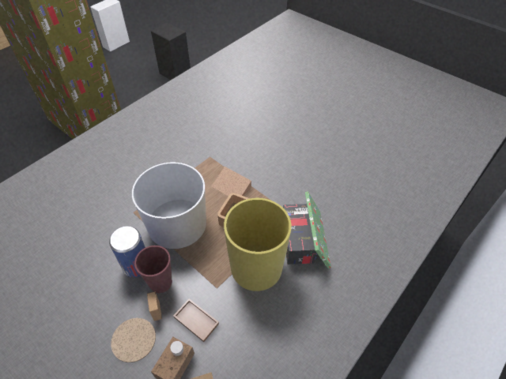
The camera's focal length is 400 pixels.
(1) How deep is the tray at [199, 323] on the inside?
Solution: 8 mm
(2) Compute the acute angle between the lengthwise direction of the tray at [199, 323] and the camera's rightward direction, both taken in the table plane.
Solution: 37 degrees
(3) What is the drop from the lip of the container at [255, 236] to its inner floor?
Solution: 172 mm
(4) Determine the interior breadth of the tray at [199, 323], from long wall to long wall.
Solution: 43 mm
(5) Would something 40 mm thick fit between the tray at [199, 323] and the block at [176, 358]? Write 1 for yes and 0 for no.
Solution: 0
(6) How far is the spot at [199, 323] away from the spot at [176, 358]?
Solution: 99 mm
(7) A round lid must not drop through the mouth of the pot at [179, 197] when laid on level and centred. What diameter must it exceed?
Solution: 159 mm
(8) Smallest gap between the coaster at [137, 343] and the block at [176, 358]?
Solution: 37 mm
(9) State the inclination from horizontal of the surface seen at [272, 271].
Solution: 87 degrees
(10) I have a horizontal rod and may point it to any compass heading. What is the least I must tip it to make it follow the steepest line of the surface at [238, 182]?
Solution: 24 degrees
